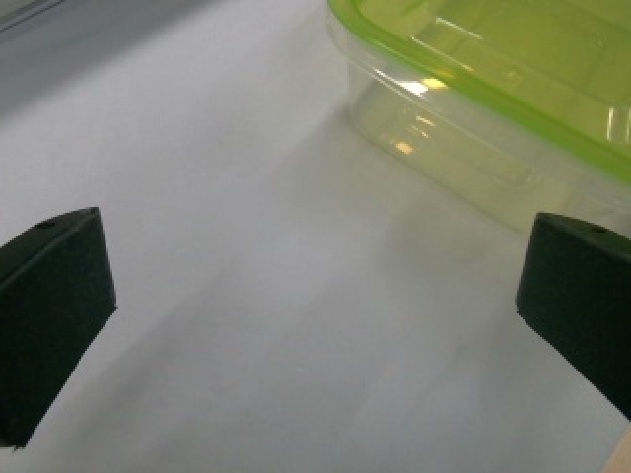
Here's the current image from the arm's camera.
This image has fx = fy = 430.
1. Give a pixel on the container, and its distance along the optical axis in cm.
x=541, y=89, 18.0 centimetres
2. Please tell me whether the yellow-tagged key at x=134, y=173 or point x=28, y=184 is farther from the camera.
I can't answer that: there isn't a yellow-tagged key in the photo.
